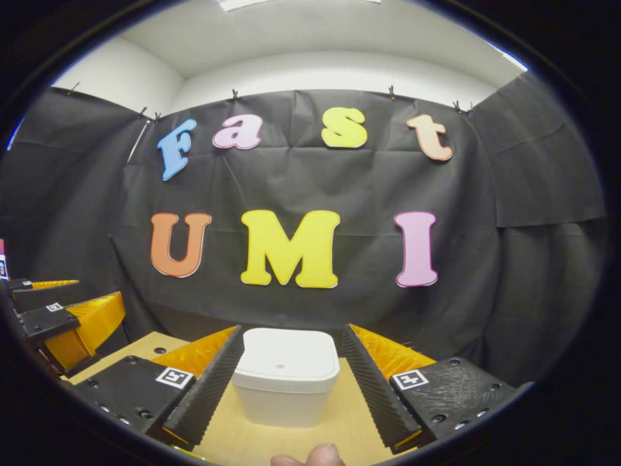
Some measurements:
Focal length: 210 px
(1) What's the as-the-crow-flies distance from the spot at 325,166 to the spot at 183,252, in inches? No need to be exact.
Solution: 26in
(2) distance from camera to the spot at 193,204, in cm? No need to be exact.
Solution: 75cm
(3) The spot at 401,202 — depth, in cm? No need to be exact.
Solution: 69cm
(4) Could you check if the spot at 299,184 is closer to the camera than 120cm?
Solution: Yep
